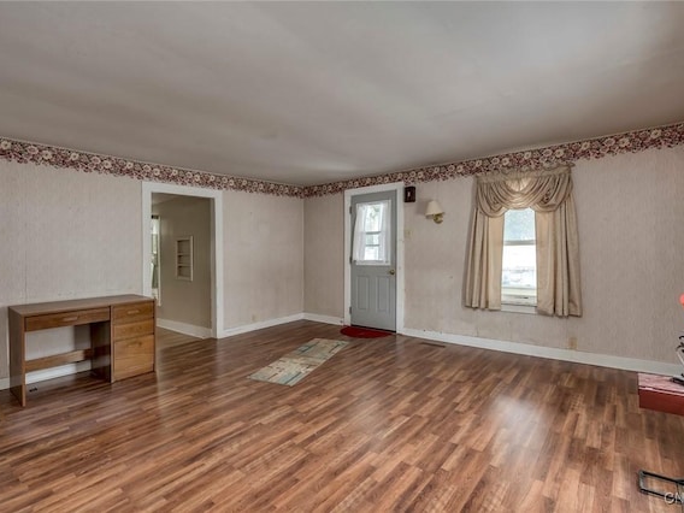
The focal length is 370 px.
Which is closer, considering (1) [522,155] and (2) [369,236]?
(1) [522,155]

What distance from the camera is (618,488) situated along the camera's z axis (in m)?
2.03

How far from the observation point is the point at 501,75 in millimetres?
2408

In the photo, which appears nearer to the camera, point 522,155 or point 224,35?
point 224,35

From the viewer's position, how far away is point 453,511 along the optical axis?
182cm

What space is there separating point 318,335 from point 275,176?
2.47m

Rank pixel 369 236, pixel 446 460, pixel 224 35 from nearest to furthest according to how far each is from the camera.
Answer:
pixel 224 35 → pixel 446 460 → pixel 369 236

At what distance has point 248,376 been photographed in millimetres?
3713

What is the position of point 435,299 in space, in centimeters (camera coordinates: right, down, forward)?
(129, 60, 521)

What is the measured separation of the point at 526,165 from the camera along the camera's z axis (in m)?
4.43

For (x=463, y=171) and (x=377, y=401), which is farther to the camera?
(x=463, y=171)

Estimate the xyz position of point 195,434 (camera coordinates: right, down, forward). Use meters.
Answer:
(-1.03, 1.24, 2.53)

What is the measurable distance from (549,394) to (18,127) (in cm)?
522

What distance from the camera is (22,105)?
2.66m

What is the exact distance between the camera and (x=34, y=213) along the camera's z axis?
3597mm

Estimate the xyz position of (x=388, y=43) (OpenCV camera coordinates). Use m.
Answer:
(0.25, -1.15, 2.00)

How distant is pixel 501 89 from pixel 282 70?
1536 mm

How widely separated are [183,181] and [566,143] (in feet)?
15.4

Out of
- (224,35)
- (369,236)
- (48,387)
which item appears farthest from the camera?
(369,236)

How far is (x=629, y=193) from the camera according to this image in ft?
12.8

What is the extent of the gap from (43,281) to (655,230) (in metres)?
6.17

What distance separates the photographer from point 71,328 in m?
3.80

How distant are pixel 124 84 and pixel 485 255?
4109mm
